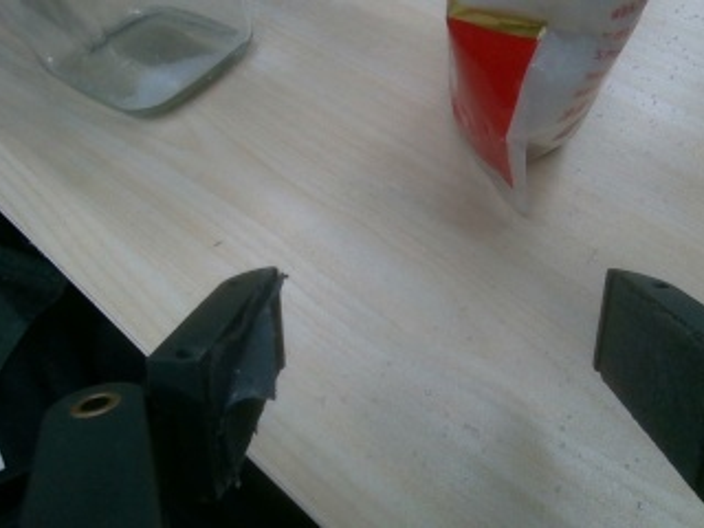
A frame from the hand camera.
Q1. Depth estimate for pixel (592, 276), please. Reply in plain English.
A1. Measured from the camera, pixel (592, 276) is 5.8 inches away.

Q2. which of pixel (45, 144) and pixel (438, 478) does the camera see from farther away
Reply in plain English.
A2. Of pixel (45, 144) and pixel (438, 478), the more distant from the viewpoint is pixel (45, 144).

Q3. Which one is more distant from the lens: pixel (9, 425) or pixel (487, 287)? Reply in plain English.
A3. Between pixel (9, 425) and pixel (487, 287), the more distant from the lens is pixel (9, 425).

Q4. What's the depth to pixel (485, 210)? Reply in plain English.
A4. Pixel (485, 210) appears at a camera distance of 6.5 inches.

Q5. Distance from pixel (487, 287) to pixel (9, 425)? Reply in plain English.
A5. Straight-line distance, pixel (9, 425) to pixel (487, 287): 7.9 inches.

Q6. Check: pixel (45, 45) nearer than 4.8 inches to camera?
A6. no

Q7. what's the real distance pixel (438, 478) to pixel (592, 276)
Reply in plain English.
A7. The distance separating pixel (438, 478) and pixel (592, 276) is roughly 3.1 inches.

